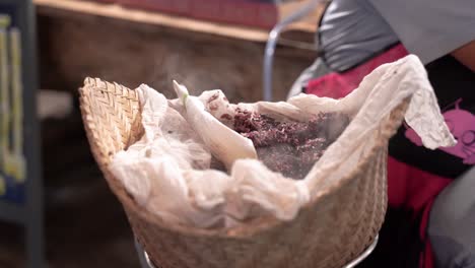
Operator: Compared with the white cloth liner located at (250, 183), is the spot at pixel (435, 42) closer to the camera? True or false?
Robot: false
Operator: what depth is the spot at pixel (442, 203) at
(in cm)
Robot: ~145.8 cm
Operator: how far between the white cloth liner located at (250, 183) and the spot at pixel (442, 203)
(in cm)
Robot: ~46.9 cm
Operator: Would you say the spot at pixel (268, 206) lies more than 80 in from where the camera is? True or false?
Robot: false
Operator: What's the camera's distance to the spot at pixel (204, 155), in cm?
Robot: ~119.9 cm
